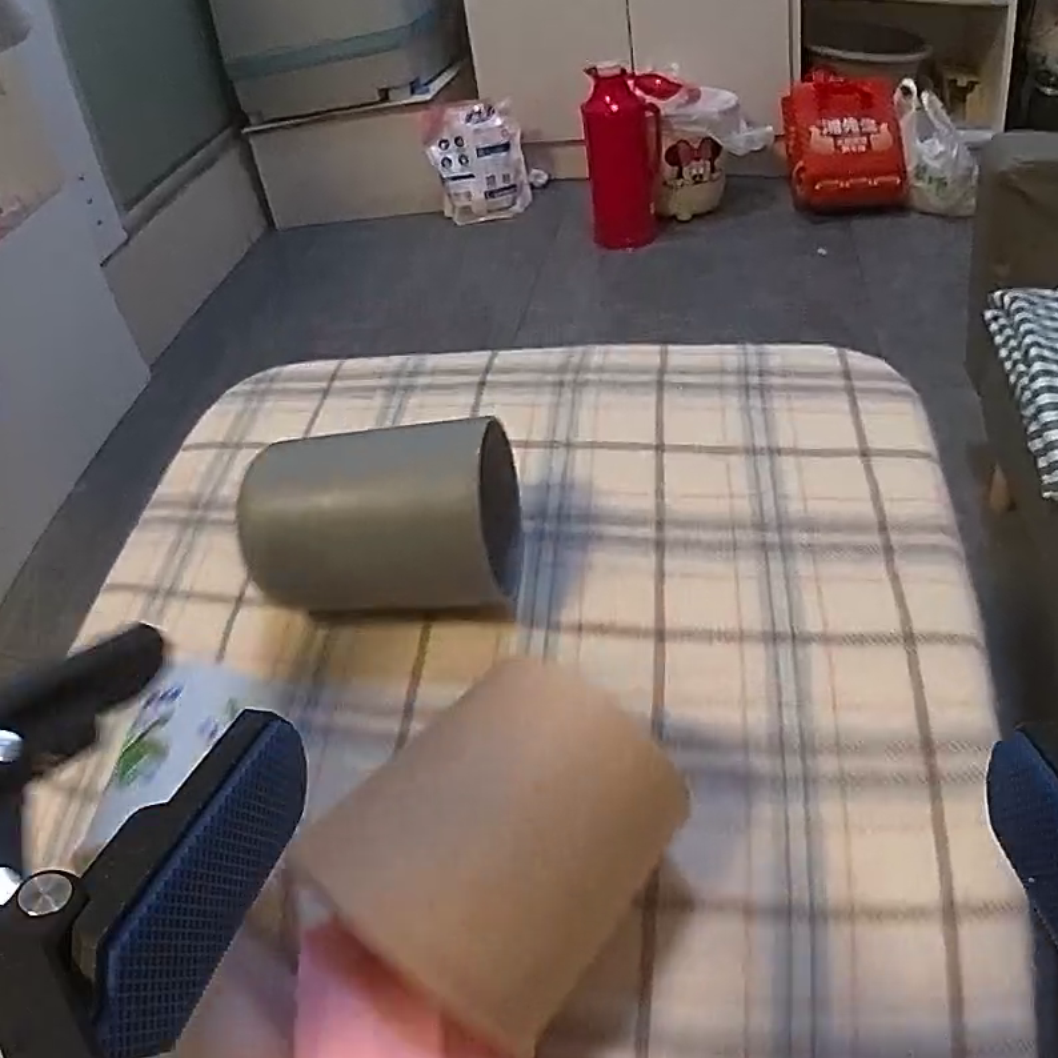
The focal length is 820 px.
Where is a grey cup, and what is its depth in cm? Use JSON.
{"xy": [383, 517], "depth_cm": 28.1}
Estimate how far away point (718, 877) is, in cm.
23.9
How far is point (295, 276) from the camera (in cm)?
162.7
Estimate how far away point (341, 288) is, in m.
1.563
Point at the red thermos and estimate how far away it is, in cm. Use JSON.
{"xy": [621, 155], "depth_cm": 142.6}
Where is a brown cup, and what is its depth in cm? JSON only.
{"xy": [504, 856], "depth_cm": 17.5}
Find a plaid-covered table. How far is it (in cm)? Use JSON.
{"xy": [784, 550], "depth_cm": 33.0}
